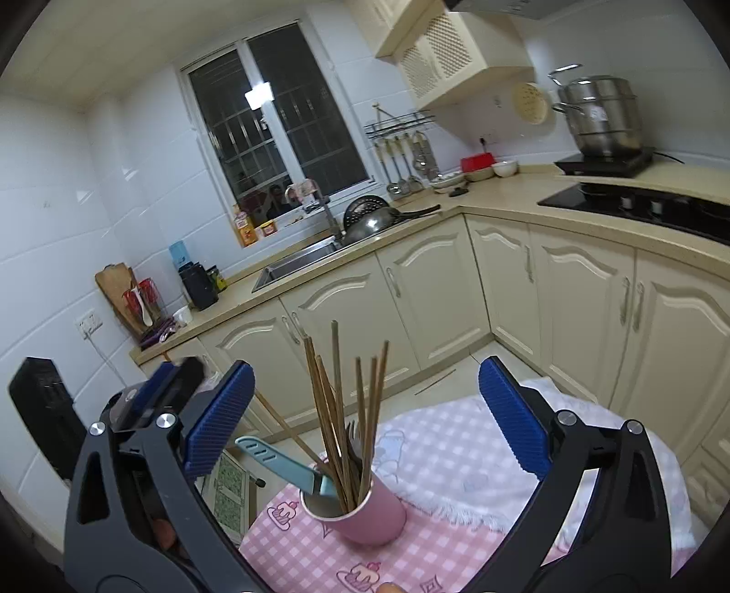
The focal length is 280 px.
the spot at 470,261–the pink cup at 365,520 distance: 3.9 ft
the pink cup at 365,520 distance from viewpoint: 0.6 ft
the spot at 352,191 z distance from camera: 5.5 ft
